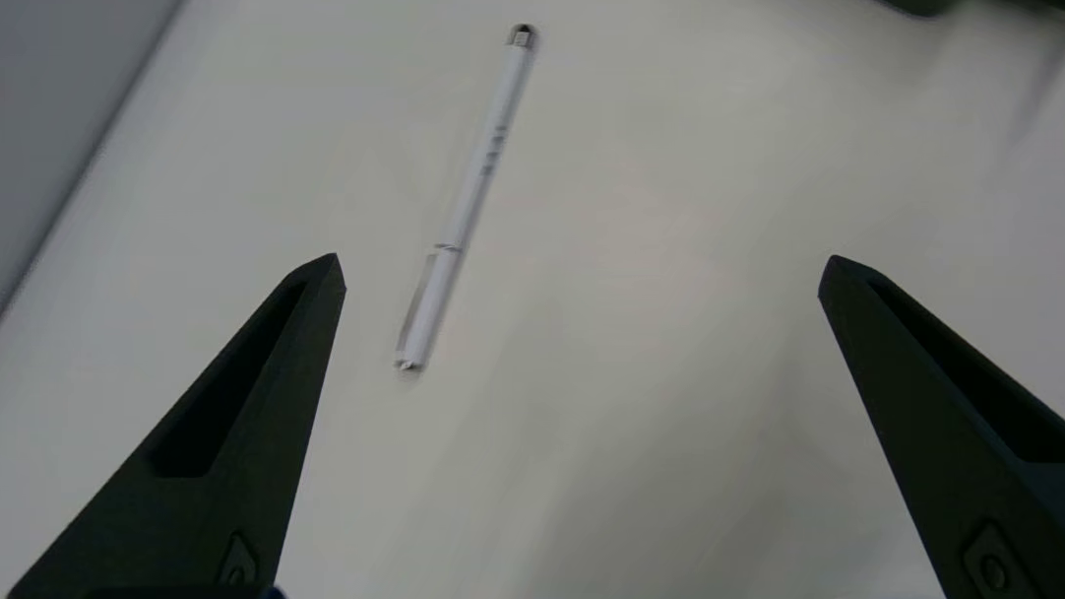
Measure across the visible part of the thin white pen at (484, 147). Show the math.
Actual size ≈ 14.3 cm
Endpoints: (404, 370), (529, 25)
Size in pixels = √((529 − 404)² + (370 − 25)²) = 367 px
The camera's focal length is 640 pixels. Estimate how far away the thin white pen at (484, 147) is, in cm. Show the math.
Depth = focal length × actual size / size in pixels = 640 × 14.3 / 367 = 24.9 cm
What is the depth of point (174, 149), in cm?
27.0
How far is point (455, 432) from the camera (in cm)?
23.4
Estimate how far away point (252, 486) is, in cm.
7.8
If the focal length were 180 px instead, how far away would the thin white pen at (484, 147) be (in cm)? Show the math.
Depth = focal length × actual size / size in pixels = 180 × 14.3 / 367 = 7.0 cm
